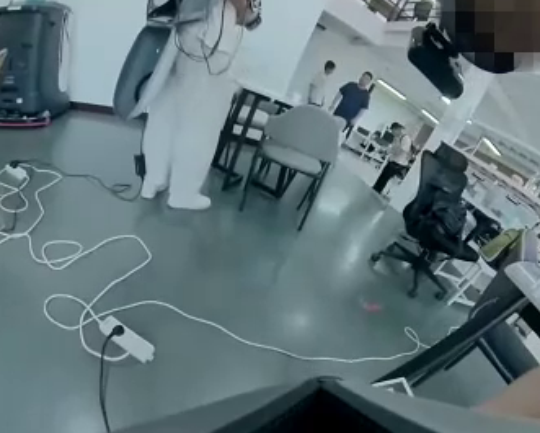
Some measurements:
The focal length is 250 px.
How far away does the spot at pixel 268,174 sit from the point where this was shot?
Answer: I'd estimate 232.4 centimetres.
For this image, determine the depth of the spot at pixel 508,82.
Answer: It's 243.7 centimetres away.
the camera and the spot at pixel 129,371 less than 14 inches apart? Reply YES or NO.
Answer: NO
